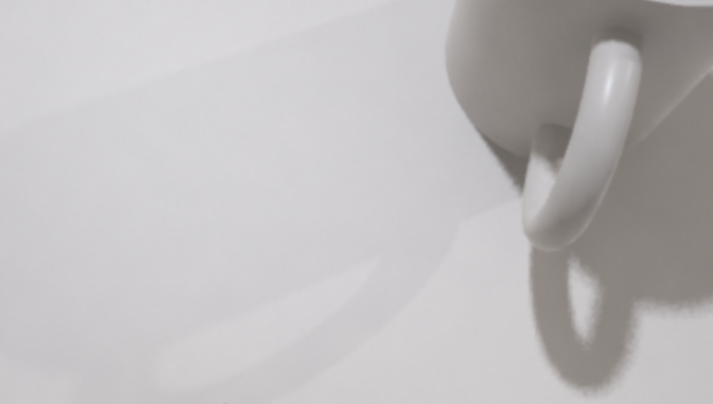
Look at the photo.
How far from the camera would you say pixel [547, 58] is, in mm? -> 174 millimetres
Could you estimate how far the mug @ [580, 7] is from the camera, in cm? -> 15.5 centimetres
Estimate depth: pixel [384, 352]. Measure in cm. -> 20.2 centimetres
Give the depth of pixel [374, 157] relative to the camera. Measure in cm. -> 21.9 centimetres
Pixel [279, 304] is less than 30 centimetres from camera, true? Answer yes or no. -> yes
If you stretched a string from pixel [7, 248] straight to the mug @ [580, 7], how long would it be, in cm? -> 15.1 centimetres
